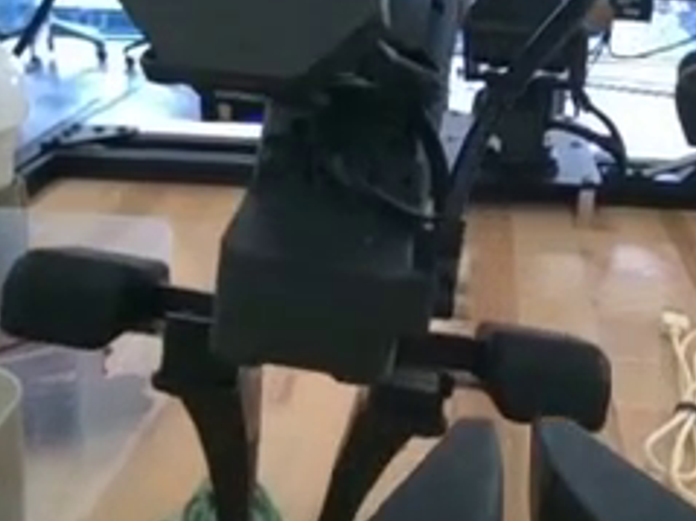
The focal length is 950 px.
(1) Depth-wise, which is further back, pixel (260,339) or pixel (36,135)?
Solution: Pixel (36,135).
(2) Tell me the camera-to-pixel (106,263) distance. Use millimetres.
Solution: 295 mm.
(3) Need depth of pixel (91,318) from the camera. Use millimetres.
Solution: 287 mm.
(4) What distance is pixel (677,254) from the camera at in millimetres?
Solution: 626 mm.
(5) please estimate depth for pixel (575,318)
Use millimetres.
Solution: 534 mm.
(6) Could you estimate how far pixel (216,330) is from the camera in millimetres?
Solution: 243 mm.
